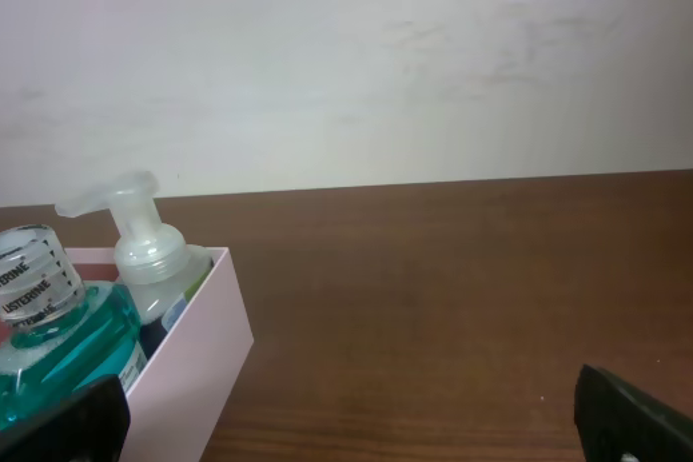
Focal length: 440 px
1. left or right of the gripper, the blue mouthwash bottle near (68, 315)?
Pretty sure it's left.
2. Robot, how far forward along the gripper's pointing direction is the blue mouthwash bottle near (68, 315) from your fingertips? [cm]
8.2 centimeters forward.
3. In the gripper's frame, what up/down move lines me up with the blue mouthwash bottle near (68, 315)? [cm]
You'd move 3.6 centimeters down.
